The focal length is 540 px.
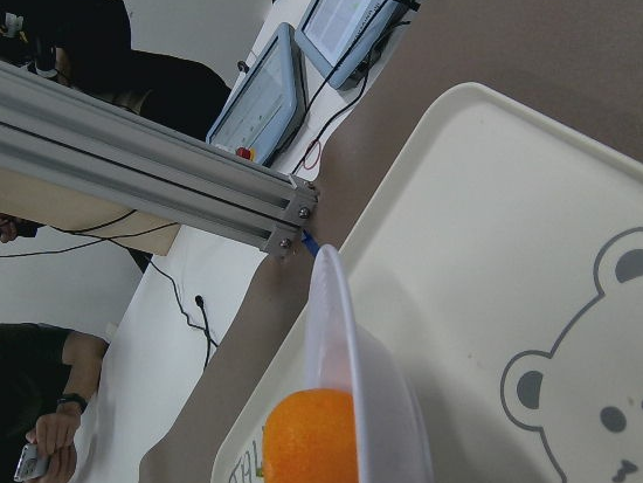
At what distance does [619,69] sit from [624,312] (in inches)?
4.67

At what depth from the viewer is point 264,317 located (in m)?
0.48

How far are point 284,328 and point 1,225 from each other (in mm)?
1106

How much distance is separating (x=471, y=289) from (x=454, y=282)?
14 mm

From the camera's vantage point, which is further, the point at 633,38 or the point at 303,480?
the point at 633,38

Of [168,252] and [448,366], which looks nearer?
[448,366]

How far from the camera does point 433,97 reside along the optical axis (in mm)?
372

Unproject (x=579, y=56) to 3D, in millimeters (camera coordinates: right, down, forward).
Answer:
(133, -96, 280)

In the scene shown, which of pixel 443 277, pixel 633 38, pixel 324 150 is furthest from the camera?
pixel 324 150

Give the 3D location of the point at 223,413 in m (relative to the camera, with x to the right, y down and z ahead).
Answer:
(-0.090, 0.159, 0.497)

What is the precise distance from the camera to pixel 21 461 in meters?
1.13

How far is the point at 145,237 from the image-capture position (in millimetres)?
1144

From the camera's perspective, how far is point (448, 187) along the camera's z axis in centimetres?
33.3

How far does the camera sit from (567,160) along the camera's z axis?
266mm

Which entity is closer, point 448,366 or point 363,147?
point 448,366

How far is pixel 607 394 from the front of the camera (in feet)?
0.71

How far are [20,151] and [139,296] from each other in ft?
3.11

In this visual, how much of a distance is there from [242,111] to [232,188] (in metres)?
0.54

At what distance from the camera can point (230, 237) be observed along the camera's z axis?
17.75 inches

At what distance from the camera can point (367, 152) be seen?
0.42 m

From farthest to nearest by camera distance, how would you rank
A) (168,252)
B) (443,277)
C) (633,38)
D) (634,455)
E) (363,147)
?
(168,252), (363,147), (443,277), (633,38), (634,455)

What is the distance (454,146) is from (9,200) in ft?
3.17

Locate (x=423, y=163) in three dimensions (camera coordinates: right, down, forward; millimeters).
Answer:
(68, -52, 360)
